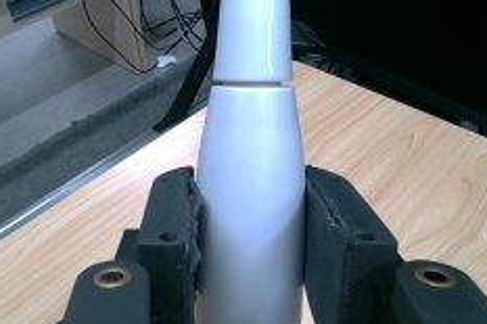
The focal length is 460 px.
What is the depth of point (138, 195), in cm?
39.2
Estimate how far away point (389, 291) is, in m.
0.07
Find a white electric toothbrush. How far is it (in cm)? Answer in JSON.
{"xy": [251, 164], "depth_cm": 9.0}
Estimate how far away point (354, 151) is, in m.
0.41
